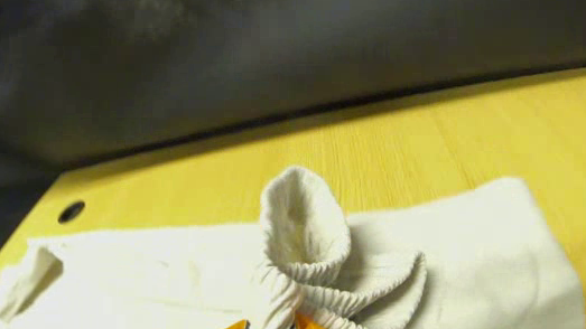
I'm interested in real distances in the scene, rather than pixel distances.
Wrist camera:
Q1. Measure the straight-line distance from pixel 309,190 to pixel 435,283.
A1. 8 cm

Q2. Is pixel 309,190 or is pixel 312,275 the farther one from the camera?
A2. pixel 309,190

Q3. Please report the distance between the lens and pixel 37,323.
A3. 17 cm

